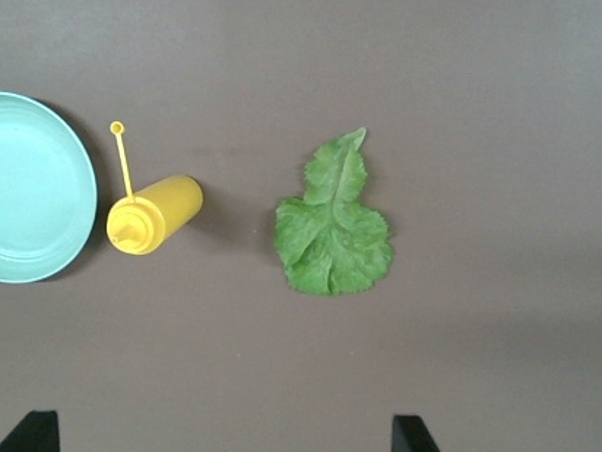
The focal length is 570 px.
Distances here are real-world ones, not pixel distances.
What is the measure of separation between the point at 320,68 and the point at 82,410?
463mm

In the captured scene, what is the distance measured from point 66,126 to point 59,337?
0.238m

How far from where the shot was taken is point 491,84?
53.8 centimetres

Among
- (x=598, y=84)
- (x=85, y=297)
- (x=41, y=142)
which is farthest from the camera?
(x=85, y=297)

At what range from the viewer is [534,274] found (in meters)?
0.573

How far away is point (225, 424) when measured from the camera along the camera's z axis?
62.9cm

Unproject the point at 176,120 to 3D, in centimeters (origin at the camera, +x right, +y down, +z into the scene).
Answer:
(-12.6, -10.6, 56.2)

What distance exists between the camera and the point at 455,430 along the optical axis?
0.614 metres

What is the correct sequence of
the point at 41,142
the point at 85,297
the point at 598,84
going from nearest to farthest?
the point at 598,84, the point at 41,142, the point at 85,297

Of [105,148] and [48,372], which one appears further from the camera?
[48,372]

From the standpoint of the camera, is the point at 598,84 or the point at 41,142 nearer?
the point at 598,84

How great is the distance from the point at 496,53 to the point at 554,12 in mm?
60

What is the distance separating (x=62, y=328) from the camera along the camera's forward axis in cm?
61.7

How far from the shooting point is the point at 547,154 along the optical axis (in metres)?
0.548

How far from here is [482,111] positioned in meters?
0.544

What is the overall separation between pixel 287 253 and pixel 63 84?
285 mm

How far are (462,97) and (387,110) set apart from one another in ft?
0.230

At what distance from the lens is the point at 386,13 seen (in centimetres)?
52.9

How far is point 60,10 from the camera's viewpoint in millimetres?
545

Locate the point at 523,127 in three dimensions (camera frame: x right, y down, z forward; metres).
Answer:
(0.210, -0.093, 0.544)

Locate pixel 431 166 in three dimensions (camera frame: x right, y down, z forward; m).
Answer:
(0.127, -0.058, 0.557)

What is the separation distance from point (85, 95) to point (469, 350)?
47.2 cm
